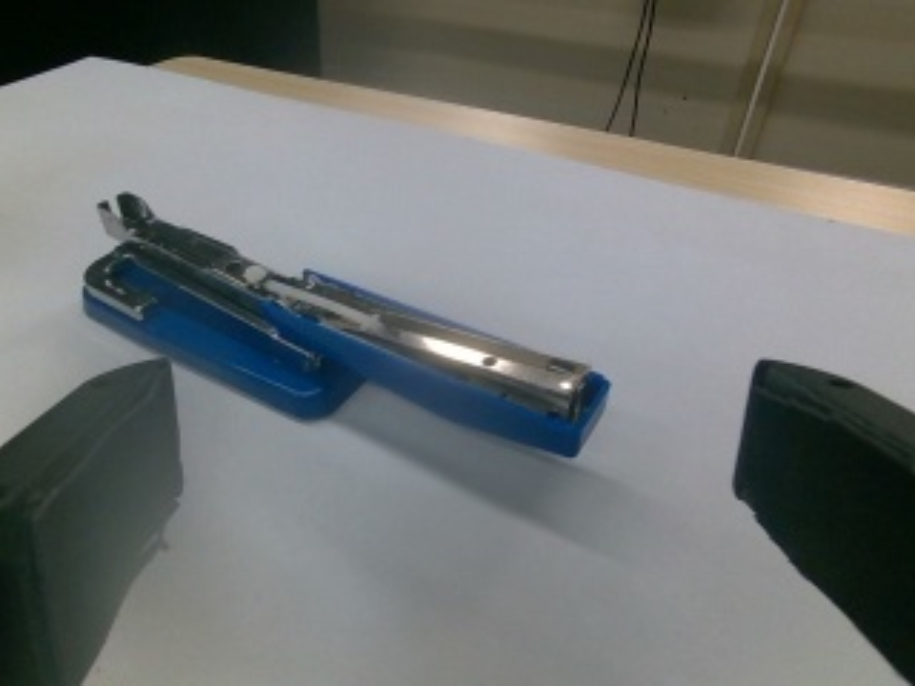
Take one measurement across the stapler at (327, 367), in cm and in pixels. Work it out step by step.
Actual size ≈ 4.7 cm
Edges: (308, 418), (358, 287)
Size in the image = √((358 - 308)² + (418 - 287)²) = 140 px
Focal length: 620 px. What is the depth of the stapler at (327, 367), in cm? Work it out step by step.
Depth = focal length · actual size / size in the image = 620 · 4.7 / 140 = 20.8 cm
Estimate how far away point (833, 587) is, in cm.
7.3
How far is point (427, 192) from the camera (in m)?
0.334
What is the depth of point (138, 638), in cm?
15.7
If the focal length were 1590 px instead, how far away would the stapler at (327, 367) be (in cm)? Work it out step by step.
Depth = focal length · actual size / size in the image = 1590 · 4.7 / 140 = 53.4 cm
